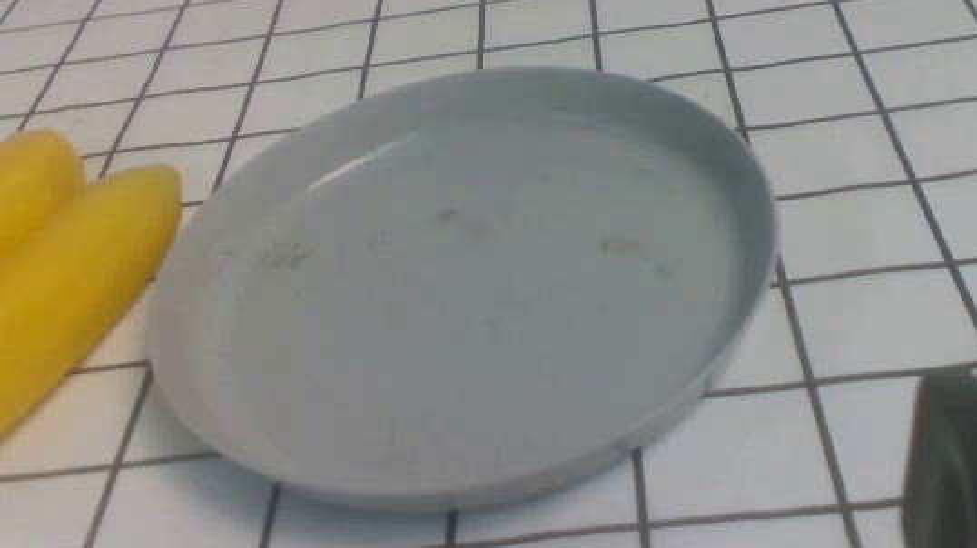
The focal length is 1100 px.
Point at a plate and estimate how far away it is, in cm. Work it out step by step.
Pixel: (478, 282)
Opposite edges: (155, 369), (773, 214)
Size in the image = sqrt((773 - 155)^2 + (369 - 214)^2) = 637 px
Actual size: about 19.0 cm
Distance from the camera = focal length * actual size / size in the image = 1100 * 19.0 / 637 = 32.8 cm
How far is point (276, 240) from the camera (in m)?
0.38
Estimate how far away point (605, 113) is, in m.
0.41
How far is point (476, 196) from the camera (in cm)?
38.9
